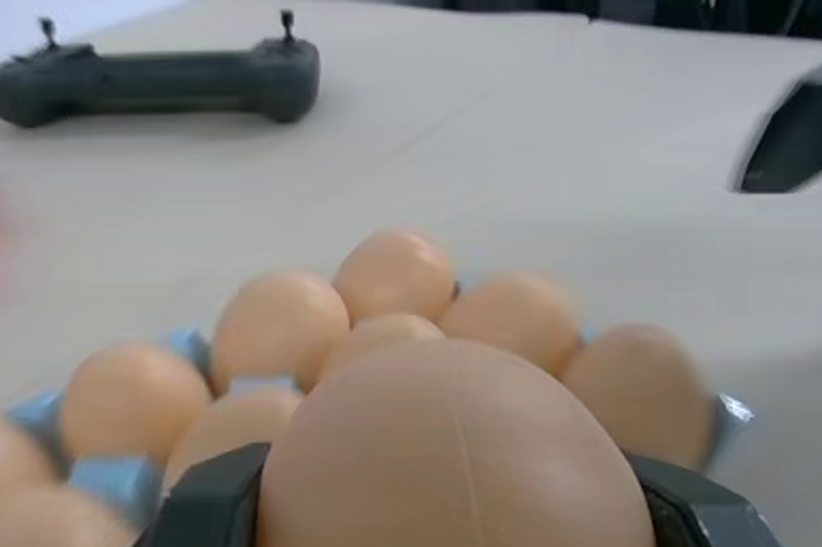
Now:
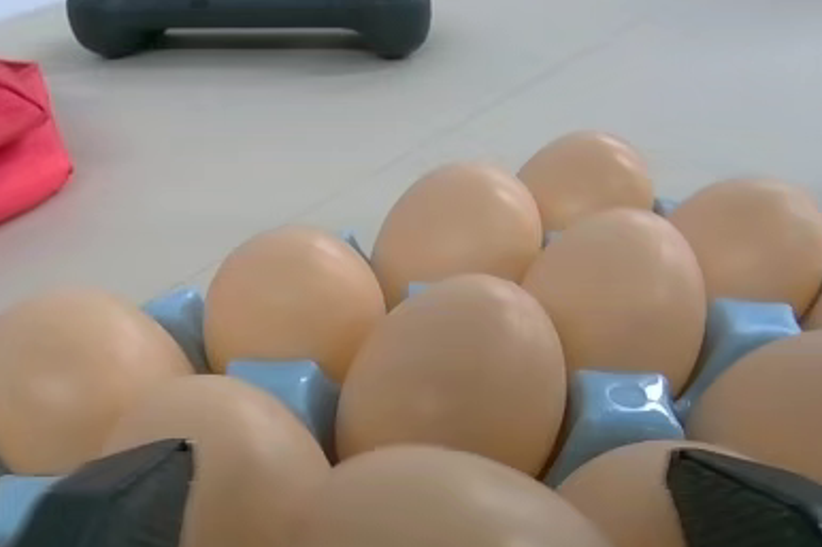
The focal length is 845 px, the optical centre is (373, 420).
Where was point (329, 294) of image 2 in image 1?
[157, 399]
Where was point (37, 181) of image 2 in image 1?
out of view
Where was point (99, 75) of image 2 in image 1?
[13, 147]
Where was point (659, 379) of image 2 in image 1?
hidden
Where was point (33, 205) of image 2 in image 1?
out of view
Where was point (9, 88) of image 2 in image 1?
out of view
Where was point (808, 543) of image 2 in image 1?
on the gripper
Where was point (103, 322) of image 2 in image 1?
out of view
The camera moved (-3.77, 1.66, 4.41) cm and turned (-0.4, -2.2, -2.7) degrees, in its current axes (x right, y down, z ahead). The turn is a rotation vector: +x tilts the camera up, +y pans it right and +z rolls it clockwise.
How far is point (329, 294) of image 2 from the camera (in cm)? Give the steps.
Same point in image 1: (157, 399)
Lens distortion: small
Corrected for the turn = (157, 399) rotated by (0.4, 2.2, 2.7) degrees = (193, 384)
Disparity in x = 193 - 329 = -136 px
Pixels from centre = 193 - 373 = -180 px
Depth = (focal length * move right - pixels from centre * move ahead) / disparity = (845 * (-3.77) - (-180) * 4.41) / (-136) = (-3185.65 - (-793.8)) / (-136) = -2391.85 / (-136) = 17.6 cm
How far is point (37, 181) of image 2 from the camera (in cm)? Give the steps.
Same point in image 1: out of view, so can't triangulate
Depth ≈ 33.3 cm
